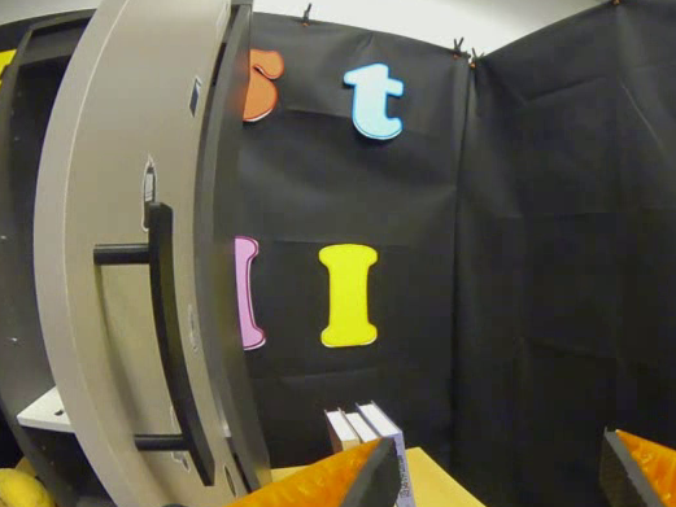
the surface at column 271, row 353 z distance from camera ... 95.6 centimetres
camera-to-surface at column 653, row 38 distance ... 51.2 centimetres
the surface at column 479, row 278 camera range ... 100.3 centimetres
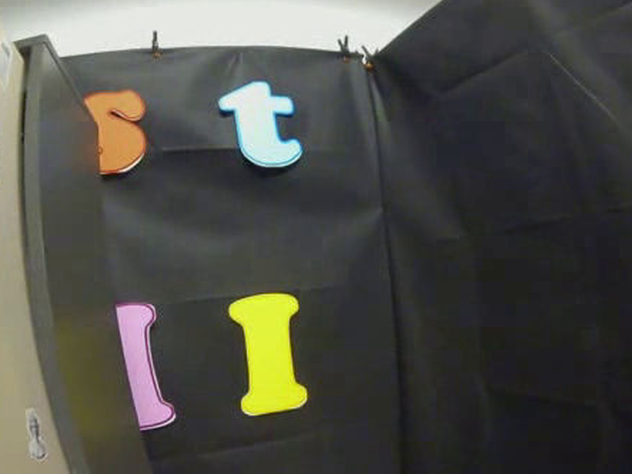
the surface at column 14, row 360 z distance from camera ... 26.4 centimetres
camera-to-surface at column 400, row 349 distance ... 97.0 centimetres
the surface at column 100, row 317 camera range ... 50.0 centimetres
